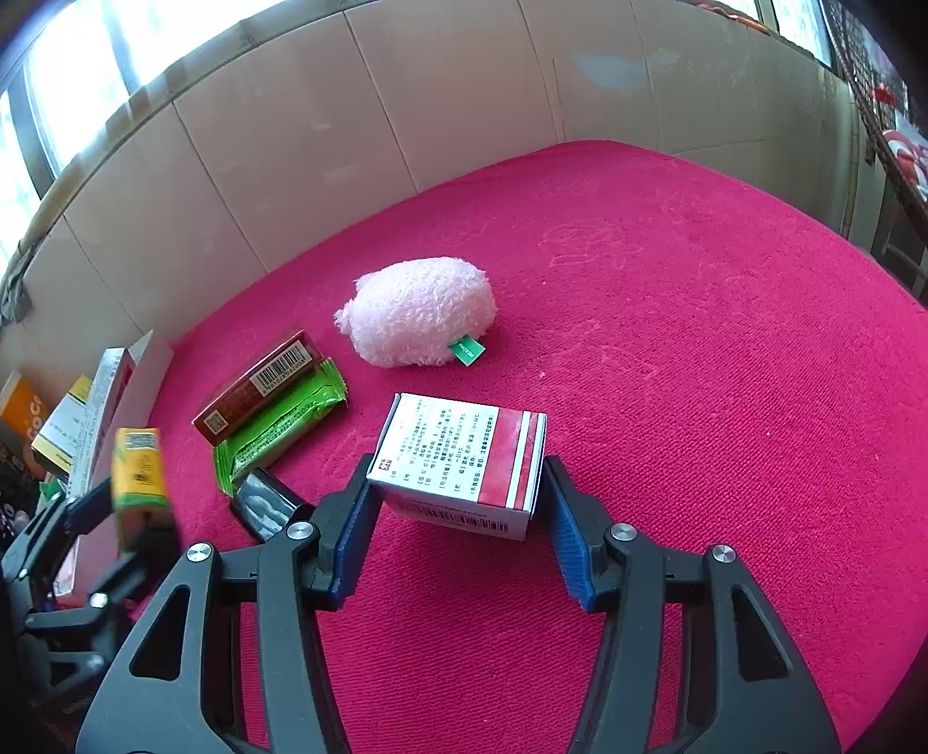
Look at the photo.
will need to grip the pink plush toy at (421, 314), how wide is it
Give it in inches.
Probably around 2.1 in.
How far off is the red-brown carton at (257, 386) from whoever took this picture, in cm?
Looks like 17.5 cm.
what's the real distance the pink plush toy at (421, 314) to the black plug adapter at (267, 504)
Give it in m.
I get 0.107 m.
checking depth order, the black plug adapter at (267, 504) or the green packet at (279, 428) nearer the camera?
The black plug adapter.
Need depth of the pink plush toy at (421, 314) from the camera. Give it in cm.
About 15.6 cm.
